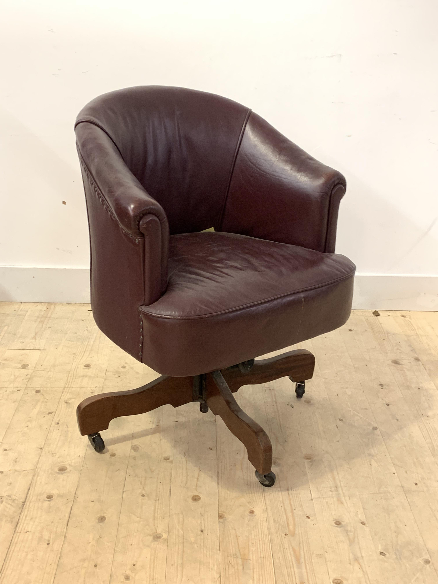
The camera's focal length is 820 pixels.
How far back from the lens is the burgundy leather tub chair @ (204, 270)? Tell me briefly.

Roughly 1.75 metres from the viewpoint.

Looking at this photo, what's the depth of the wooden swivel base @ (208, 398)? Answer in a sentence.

The camera is 1.93 metres from the wooden swivel base @ (208, 398).

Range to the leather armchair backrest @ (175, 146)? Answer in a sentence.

I'd say 1.97 metres.

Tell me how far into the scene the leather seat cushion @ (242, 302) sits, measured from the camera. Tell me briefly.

About 1.63 metres from the camera.

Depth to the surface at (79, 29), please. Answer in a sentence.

I'd estimate 2.22 metres.

